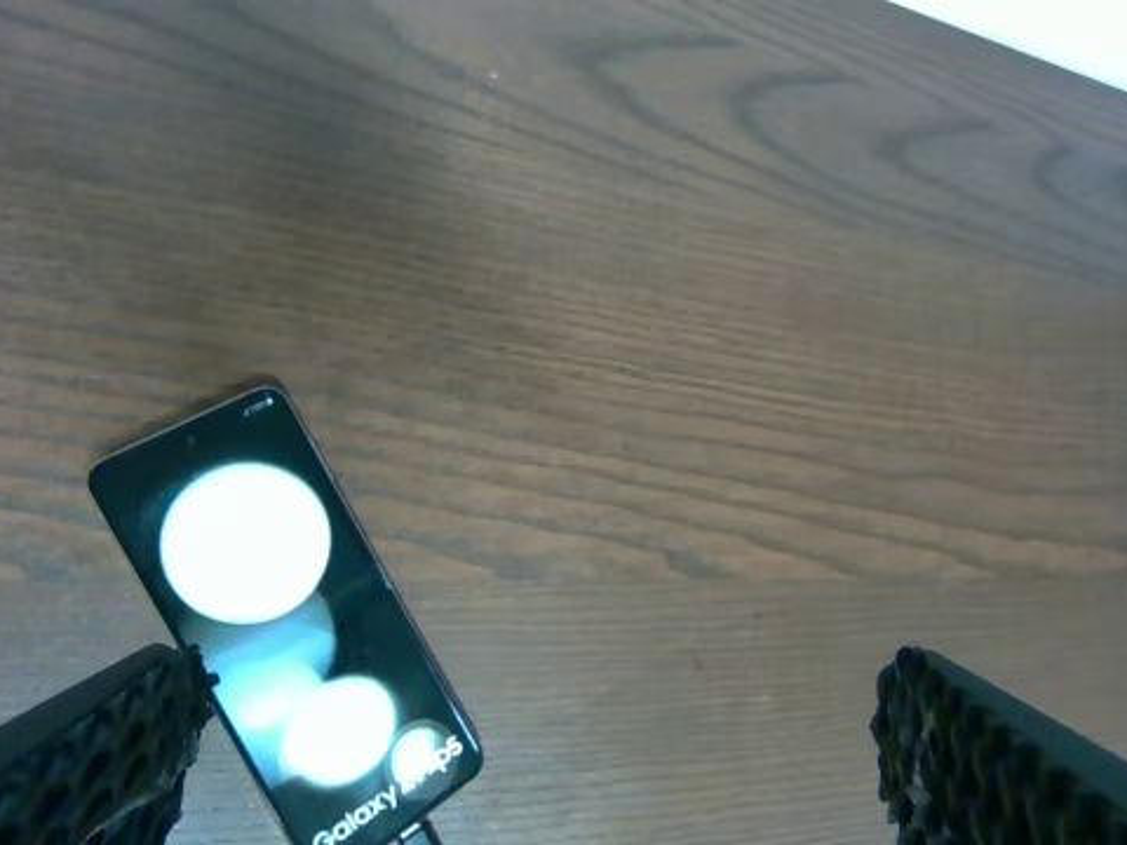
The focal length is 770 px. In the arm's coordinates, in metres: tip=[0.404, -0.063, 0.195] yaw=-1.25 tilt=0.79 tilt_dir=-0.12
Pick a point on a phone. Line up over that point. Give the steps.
Phone: at (294, 613)
Where the gripper would land: (320, 639)
Error right in the picture ≈ -0.009 m
Error up in the picture ≈ 0.009 m
Picture right, in the arm's axes = (cos(yaw), sin(yaw)) = (cos(-1.25), sin(-1.25)) = (0.315, -0.949)
Picture up, in the arm's axes = (-sin(yaw), cos(yaw)) = (0.949, 0.315)
Move = error right * picture right + error up * picture up = -0.009 * (0.315, -0.949) + 0.009 * (0.949, 0.315) = (0.006, 0.011) m
New position = tip + move = (0.404, -0.063) + (0.006, 0.011) = (0.410, -0.052) m
Length of the move = sqrt(0.006^2 + 0.011^2) = 0.013 m
Lined up to begin with (within 0.02 m)? 0.013 < 0.02, so yes
